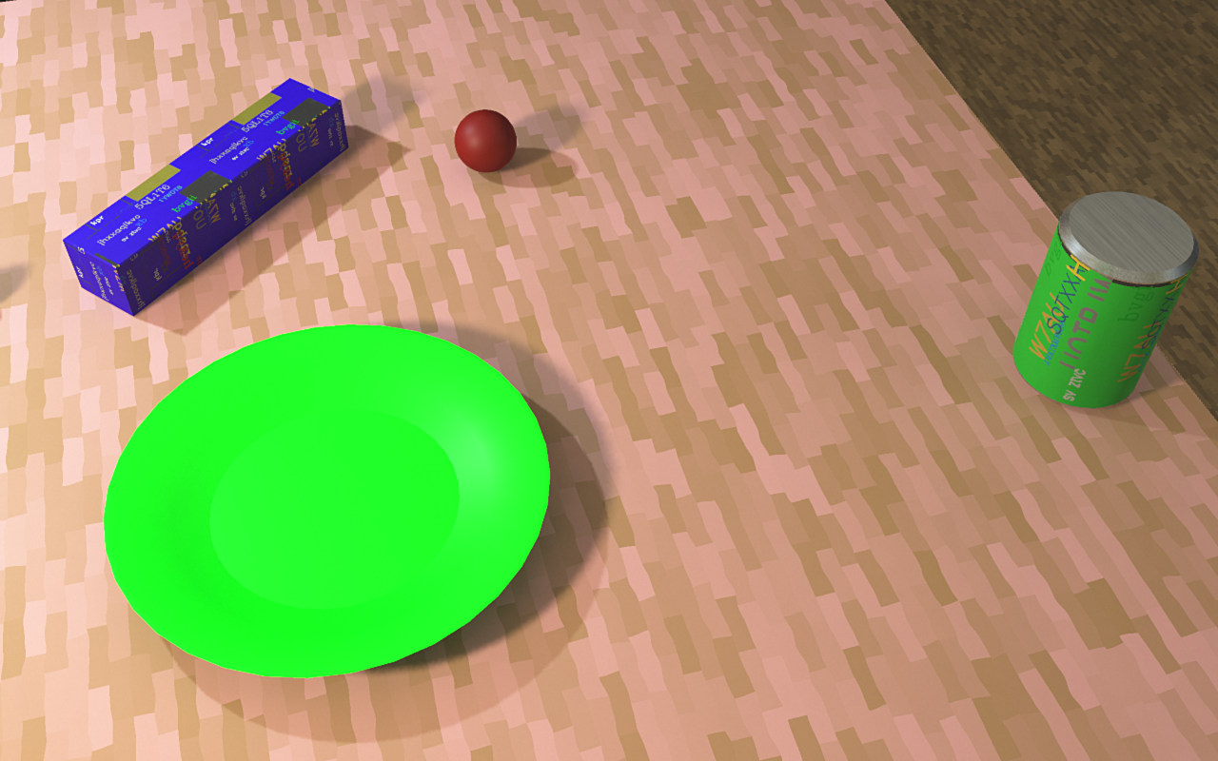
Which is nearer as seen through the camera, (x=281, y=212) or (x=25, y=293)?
(x=25, y=293)

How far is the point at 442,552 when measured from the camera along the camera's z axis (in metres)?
0.676

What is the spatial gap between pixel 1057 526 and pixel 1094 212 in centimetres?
17.4

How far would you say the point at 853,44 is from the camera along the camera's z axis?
1.007 m

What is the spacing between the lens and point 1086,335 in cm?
71.2

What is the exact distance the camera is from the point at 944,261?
841 millimetres

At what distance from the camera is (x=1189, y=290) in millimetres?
2086

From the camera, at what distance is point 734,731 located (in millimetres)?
616

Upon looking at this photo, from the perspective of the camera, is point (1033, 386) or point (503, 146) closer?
point (1033, 386)

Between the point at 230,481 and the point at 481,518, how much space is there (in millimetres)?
143

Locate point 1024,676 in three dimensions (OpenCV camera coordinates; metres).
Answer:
(0.207, 0.148, 0.639)

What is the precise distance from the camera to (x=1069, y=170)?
7.503 feet

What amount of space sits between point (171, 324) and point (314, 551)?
0.668ft

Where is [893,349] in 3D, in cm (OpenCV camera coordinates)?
(17.5, -1.9, 78.7)

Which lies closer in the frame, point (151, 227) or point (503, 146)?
point (151, 227)

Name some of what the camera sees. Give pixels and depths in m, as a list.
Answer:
- plate (326,500): 0.698 m
- ball (485,141): 0.862 m

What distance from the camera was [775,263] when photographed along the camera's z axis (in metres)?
0.837

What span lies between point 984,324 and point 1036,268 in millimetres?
68
